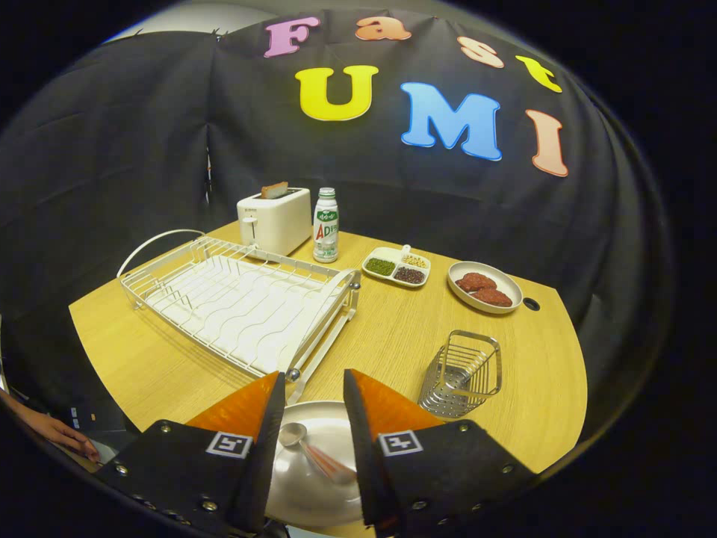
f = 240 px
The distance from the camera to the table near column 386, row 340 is 0.381m.
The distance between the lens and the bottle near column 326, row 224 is 0.532m.
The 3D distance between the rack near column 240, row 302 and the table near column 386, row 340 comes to 0.266m.
